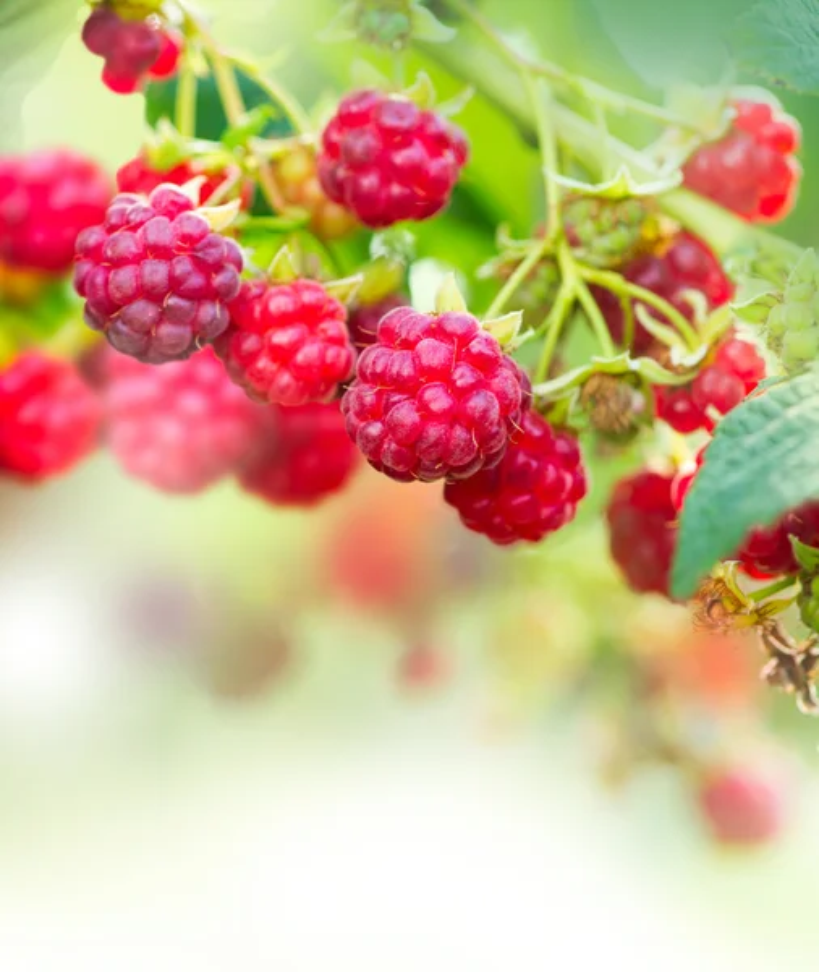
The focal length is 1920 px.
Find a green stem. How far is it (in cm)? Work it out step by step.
Pixel: (645, 298)
Edge pixels: (580, 268), (700, 339)
Size in the image = √((700 - 580)² + (339 - 268)²) = 139 px
Real size ≈ 1.7 cm
Depth = focal length · real size / size in the image = 1920 · 1.7 / 139 = 23.5 cm
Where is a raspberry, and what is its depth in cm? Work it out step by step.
Pixel: (432, 397)
Edge pixels: (347, 420), (521, 375)
Size in the image = √((521 - 347)² + (420 - 375)²) = 180 px
Real size ≈ 2.0 cm
Depth = focal length · real size / size in the image = 1920 · 2.0 / 180 = 21.3 cm
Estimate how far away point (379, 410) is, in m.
0.21
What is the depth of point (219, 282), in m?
0.22
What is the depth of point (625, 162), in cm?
24.5
